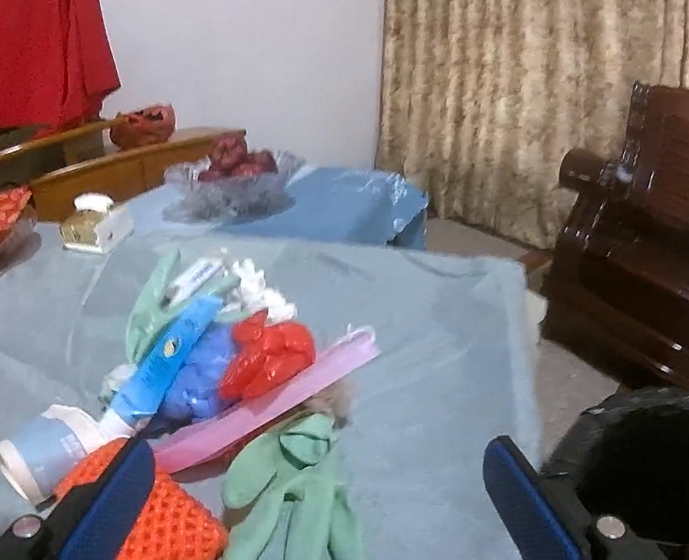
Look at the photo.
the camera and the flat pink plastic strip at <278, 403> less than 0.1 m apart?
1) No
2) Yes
1
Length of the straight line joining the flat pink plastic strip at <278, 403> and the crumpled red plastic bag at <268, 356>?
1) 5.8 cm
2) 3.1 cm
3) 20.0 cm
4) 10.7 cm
2
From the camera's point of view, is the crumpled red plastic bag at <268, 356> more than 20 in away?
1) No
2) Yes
1
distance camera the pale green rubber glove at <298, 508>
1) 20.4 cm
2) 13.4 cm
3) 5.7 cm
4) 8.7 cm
1
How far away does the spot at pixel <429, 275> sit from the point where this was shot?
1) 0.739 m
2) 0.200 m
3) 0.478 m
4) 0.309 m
3
